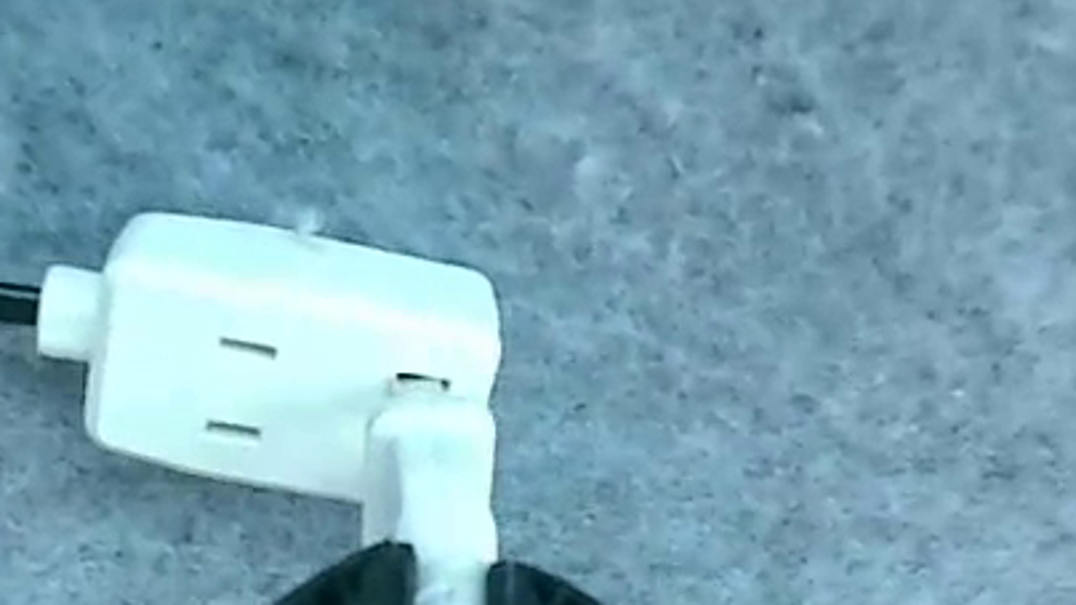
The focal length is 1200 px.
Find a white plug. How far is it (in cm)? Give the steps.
Location: (246, 347)
Opposite edges: (40, 313), (485, 398)
Span in the image = √((485 − 40)² + (398 − 313)²) = 453 px
Actual span ≈ 5.7 cm
Distance = focal length × actual span / span in the image = 1200 × 5.7 / 453 = 15.1 cm
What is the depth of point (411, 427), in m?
0.15
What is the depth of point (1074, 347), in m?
0.17
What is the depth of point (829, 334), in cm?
16.7
